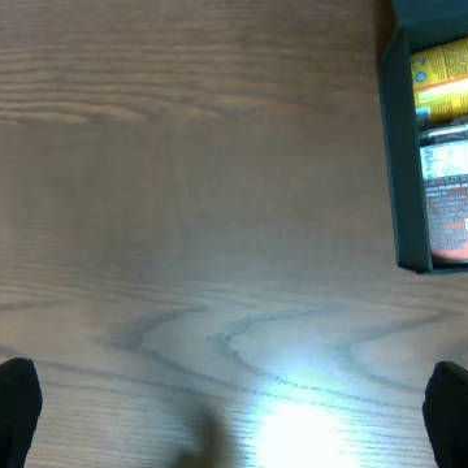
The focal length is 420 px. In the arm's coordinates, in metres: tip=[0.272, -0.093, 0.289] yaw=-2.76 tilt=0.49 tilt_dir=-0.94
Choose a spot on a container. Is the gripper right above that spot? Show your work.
Container: at (437, 21)
Spot straight below the gripper: (268, 276)
Gap right in the picture ≈ 0.121 m
Gap up in the picture ≈ 0.189 m
Picture right, in the arm's axes = (cos(yaw), sin(yaw)) = (cos(-2.76), sin(-2.76)) = (-0.928, -0.372)
Picture up, in the arm's axes = (-sin(yaw), cos(yaw)) = (0.372, -0.928)
Move = gap right × picture right + gap up × picture up = 0.121 × (-0.928, -0.372) + 0.189 × (0.372, -0.928) = (-0.042, -0.220) m
Goal = tip + move = (0.272, -0.093) + (-0.042, -0.220) = (0.230, -0.313) m
Length of the move = √((-0.042)² + (-0.220)²) = 0.224 m
Lined up (within 0.02 m)? 0.224 ≥ 0.02, so no
